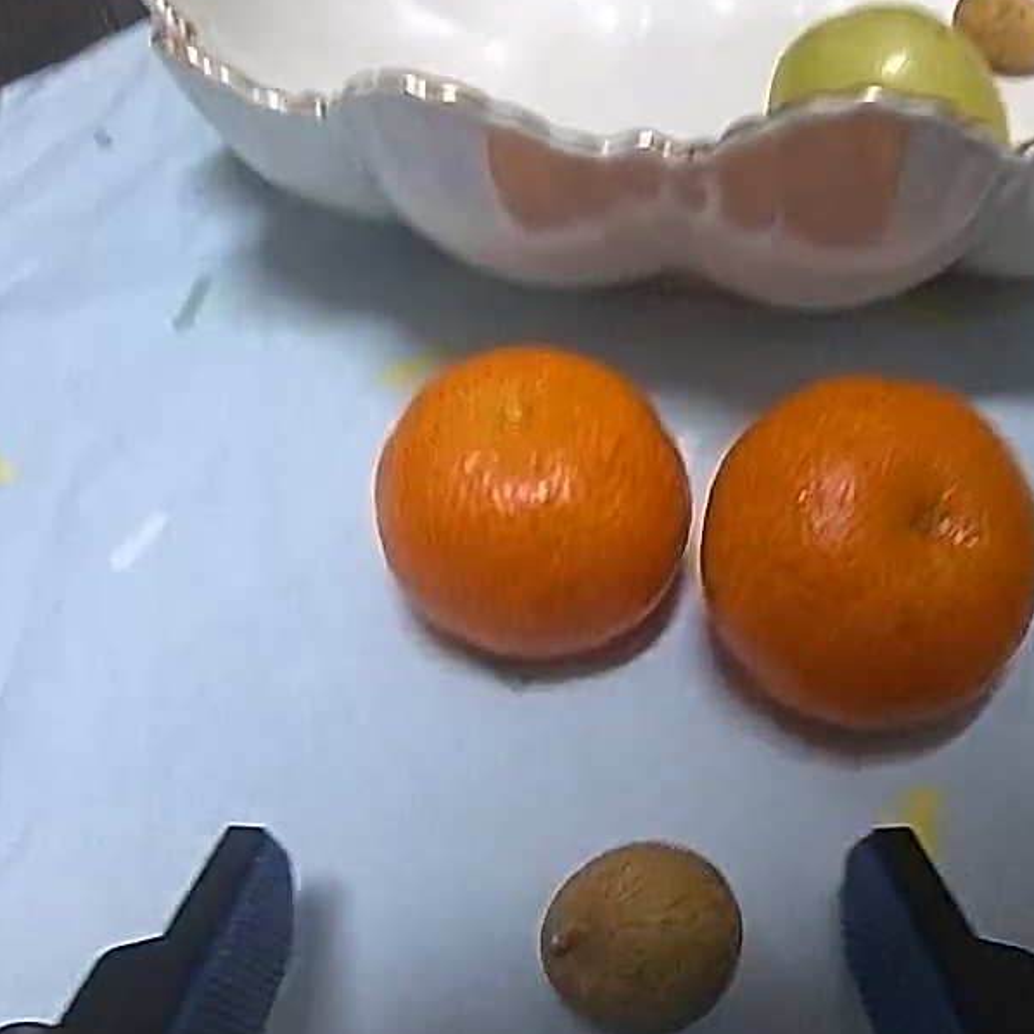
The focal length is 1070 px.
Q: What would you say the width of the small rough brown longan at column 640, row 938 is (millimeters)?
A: Around 23 millimeters, I'd say.
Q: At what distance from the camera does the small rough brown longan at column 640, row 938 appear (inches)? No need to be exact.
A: Its depth is about 4 inches.
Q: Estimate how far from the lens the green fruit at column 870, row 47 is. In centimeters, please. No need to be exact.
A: That's 17 centimeters.
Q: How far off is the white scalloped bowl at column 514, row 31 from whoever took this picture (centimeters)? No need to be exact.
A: It's 28 centimeters away.
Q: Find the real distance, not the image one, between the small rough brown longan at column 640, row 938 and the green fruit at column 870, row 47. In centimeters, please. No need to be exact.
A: Somewhere around 16 centimeters.
